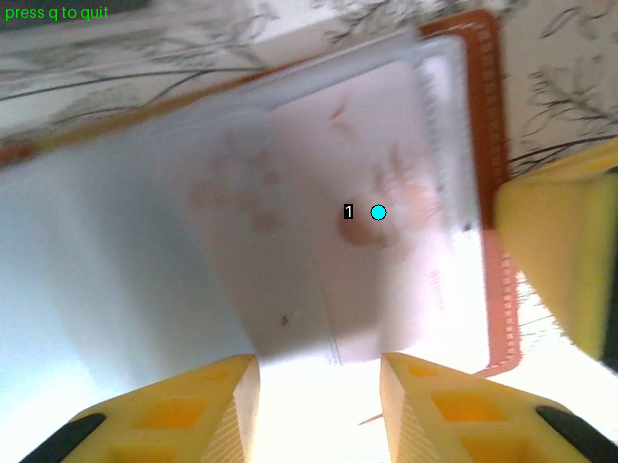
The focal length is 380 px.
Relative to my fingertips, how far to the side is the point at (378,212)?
Right: 1.4 cm
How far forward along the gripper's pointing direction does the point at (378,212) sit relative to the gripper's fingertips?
1.3 cm
